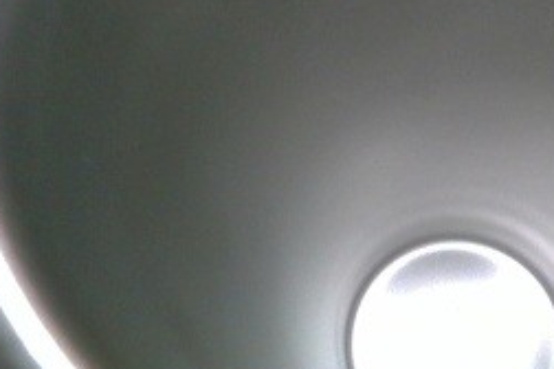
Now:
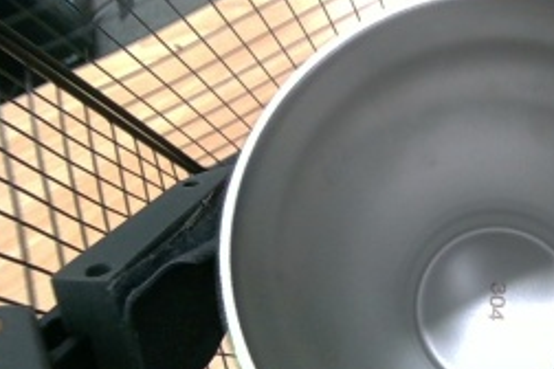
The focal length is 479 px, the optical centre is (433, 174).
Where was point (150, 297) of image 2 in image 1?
on the gripper
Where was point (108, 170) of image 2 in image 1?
out of view
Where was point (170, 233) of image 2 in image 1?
on the gripper
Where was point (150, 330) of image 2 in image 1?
on the gripper
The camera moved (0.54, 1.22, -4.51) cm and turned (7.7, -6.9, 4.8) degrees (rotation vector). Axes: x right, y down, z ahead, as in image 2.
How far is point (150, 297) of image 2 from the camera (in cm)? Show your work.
Match in image 1: it moves with the camera, so can't triangulate
Estimated depth ~ 5.2 cm
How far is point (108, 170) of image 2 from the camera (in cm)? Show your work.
Match in image 1: out of view, so can't triangulate
Estimated depth ~ 27.4 cm
